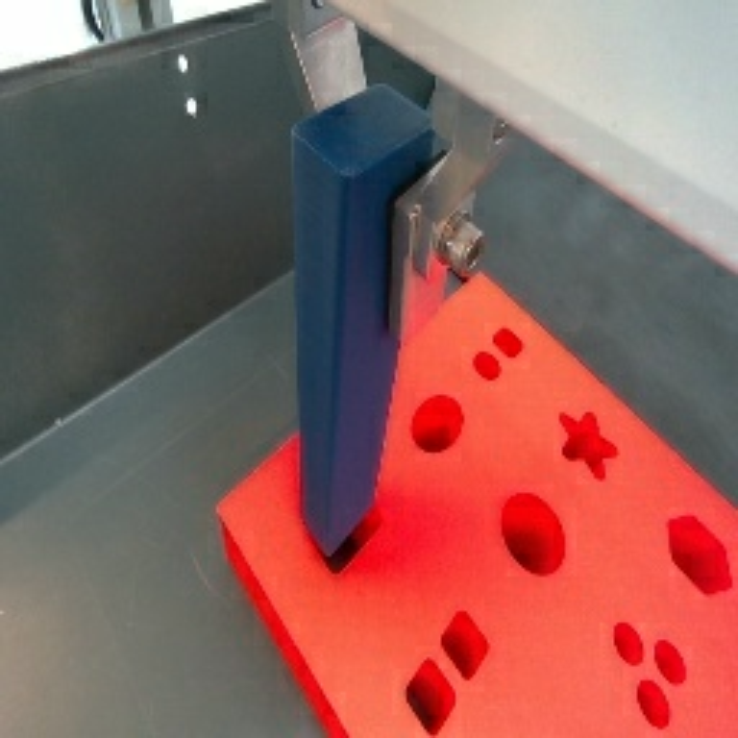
As far as I can tell, the spot at (206, 154) is 304 millimeters from the camera.
The vector from the spot at (578, 99) to the spot at (641, 312) has a length of 321 millimeters.
Along the camera's viewing axis, the spot at (650, 598) is 232 millimeters out.
The camera is separated from the spot at (134, 644) by 238 millimeters.
The spot at (134, 644) and the spot at (206, 154) are 230 millimeters apart.
The distance between the lens and the spot at (641, 312) is 338 millimeters.
